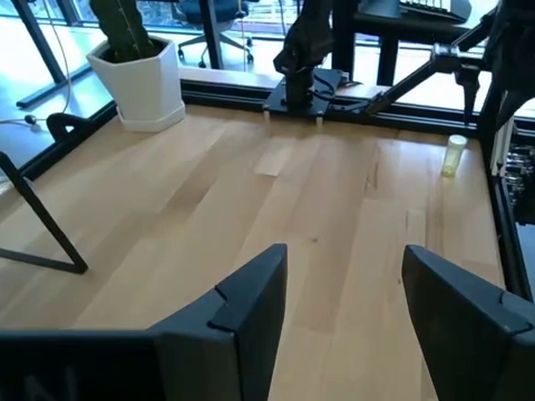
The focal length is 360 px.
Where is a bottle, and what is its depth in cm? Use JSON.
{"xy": [458, 140], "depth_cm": 56.4}
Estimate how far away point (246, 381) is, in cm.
7.0
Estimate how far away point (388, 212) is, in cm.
53.1
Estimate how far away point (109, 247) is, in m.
0.480
